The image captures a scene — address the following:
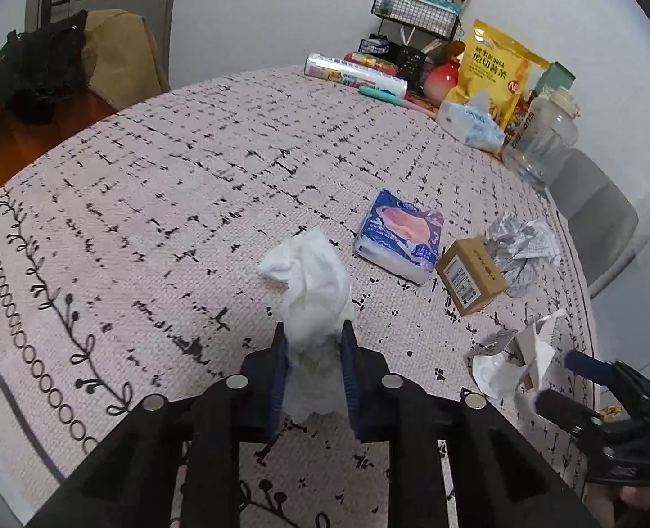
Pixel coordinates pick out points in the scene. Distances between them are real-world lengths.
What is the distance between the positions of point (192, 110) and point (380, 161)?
0.228 meters

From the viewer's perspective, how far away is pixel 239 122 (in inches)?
10.43

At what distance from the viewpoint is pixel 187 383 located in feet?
0.356

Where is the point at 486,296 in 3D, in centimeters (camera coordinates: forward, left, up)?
(15.7, -10.4, -2.1)

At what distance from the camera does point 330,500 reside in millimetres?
91

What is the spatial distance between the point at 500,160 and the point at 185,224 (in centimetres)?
57.7

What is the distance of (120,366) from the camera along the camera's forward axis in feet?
0.330

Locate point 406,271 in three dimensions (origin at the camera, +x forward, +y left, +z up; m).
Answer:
(0.173, -0.052, -0.005)

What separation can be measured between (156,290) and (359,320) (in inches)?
4.53

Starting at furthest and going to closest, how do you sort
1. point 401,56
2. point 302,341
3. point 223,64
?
point 223,64 → point 401,56 → point 302,341

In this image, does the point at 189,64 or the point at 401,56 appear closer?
the point at 401,56

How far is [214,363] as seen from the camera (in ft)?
0.389

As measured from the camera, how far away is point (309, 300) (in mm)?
123

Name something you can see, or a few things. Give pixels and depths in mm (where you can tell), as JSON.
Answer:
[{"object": "crumpled white tissue", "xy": [309, 282], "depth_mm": 126}, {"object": "wire rack", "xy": [416, 10]}, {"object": "pink patterned tablecloth", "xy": [155, 206], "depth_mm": 165}]

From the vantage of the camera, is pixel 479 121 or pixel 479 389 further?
pixel 479 121

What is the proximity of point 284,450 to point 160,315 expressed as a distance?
0.091m

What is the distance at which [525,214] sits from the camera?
33.3 cm

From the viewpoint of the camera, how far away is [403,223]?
0.608 ft
